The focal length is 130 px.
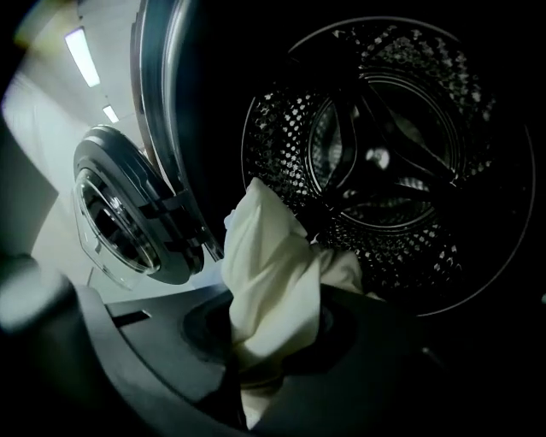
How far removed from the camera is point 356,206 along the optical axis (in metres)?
0.431

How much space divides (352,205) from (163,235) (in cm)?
55.5

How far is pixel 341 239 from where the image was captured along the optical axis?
41.2 cm

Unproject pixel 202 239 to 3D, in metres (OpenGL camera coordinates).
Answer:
(-0.127, -0.037, -0.213)

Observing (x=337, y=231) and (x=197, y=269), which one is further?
(x=337, y=231)

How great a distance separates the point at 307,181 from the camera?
482 mm

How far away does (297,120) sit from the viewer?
1.094 ft

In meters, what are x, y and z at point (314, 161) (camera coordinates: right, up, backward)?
(0.155, 0.212, -0.443)

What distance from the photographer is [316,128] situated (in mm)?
370

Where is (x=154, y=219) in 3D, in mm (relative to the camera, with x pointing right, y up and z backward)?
(-186, -2, -161)

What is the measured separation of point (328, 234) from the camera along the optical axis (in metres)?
0.435

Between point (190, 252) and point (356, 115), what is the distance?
539mm

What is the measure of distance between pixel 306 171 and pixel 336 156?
121 millimetres

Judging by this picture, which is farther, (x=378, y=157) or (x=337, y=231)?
(x=337, y=231)

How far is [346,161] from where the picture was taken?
1.203 ft

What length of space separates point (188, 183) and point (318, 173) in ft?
1.472

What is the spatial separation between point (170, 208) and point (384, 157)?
527mm

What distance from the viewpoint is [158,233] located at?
18.0 centimetres

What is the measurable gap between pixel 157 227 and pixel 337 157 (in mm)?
506

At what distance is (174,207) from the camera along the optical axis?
167mm
